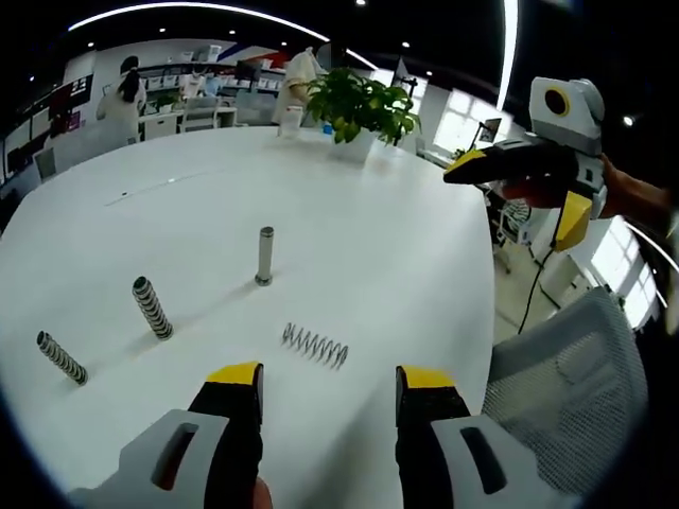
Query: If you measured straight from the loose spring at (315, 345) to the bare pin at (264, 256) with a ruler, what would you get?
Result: Looks like 8.7 centimetres.
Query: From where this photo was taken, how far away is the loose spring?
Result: Around 17.2 centimetres.
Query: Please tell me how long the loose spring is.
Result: I make the loose spring about 5.4 centimetres.
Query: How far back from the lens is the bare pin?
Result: Looks like 18.8 centimetres.
